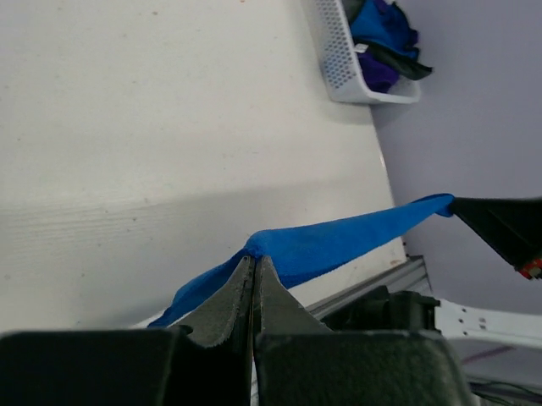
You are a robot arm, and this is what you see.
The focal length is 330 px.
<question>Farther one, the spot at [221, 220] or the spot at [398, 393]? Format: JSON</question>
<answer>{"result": "spot at [221, 220]"}</answer>
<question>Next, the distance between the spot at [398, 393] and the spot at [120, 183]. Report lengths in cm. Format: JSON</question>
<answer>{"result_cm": 42.8}</answer>
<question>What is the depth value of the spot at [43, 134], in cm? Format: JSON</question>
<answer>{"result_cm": 36.1}</answer>
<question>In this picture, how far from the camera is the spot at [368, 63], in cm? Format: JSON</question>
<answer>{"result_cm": 72.0}</answer>
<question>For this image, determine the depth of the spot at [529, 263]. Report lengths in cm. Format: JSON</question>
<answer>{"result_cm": 28.5}</answer>
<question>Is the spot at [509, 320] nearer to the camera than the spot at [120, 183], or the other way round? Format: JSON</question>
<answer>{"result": "spot at [120, 183]"}</answer>
